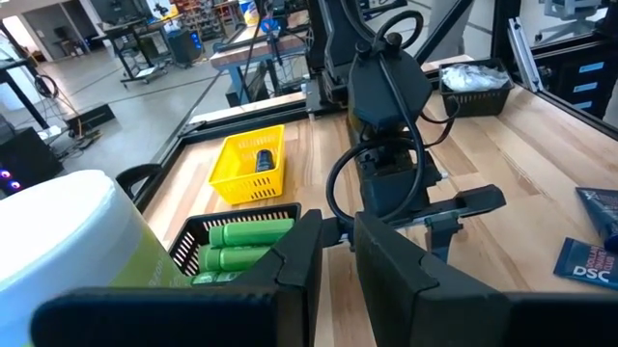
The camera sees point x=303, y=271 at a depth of 6.5 cm.
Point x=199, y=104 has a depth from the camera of 363.8 cm.
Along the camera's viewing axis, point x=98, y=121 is 388.0 cm out.
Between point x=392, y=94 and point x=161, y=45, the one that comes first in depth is point x=392, y=94.
